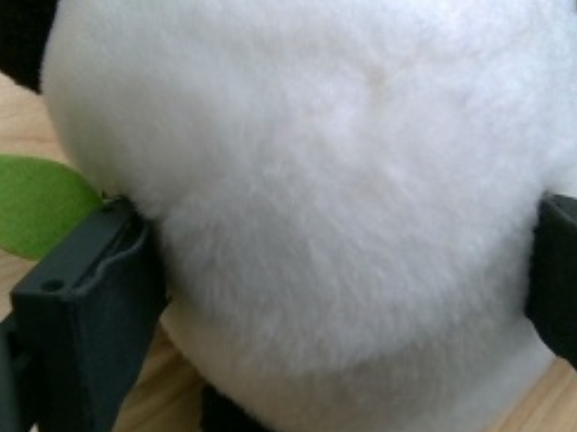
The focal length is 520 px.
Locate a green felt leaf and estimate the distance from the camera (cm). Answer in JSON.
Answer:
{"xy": [17, 195], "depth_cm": 10.6}

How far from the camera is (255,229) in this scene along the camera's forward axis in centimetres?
8.0

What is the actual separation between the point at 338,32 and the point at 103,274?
4.8 cm

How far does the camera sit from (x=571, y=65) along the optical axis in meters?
0.09

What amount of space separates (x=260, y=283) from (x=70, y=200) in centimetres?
5.1

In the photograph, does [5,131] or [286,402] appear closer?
[286,402]

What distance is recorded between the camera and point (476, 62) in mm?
78

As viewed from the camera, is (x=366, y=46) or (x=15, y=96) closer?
(x=366, y=46)

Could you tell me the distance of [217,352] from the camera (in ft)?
0.29

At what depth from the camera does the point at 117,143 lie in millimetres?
89

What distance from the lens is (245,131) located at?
0.08 m

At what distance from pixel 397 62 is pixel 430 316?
3.9 cm

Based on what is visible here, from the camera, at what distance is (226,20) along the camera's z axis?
0.08m

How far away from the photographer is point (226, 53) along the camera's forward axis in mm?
78

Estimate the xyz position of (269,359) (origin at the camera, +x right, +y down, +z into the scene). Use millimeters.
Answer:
(-3, 24, 85)

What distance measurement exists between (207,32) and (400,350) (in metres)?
0.06

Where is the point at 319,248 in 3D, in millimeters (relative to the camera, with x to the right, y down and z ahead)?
(5, 5, 78)

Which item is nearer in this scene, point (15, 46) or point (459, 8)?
point (459, 8)
